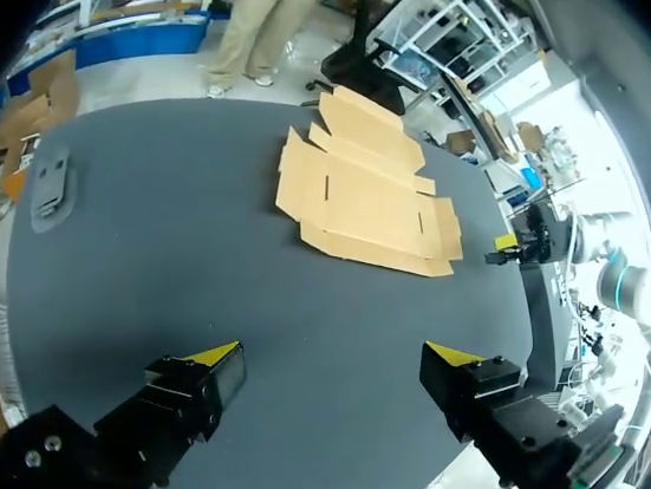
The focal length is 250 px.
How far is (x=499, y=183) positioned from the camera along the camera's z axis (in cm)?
298.3

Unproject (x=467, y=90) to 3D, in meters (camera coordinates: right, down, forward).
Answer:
(1.004, -1.142, 1.331)

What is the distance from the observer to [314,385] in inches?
9.68

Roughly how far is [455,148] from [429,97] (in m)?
1.789

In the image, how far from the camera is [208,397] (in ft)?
0.226

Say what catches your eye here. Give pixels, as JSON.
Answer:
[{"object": "phone stand", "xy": [54, 187]}]

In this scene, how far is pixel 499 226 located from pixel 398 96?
111.3 centimetres

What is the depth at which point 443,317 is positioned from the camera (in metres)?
0.384

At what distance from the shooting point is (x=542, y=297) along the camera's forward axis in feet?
2.836

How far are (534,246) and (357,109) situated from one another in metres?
0.447

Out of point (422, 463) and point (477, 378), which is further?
point (422, 463)

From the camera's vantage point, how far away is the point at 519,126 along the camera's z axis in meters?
1.127

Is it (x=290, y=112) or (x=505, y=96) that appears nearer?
(x=290, y=112)

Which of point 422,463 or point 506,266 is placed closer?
point 422,463

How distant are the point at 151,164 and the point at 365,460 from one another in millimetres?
464

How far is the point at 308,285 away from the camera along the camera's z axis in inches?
11.33

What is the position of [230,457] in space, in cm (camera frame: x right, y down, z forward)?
(-10.0, 21.6, 17.1)

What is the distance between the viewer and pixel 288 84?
1562 mm
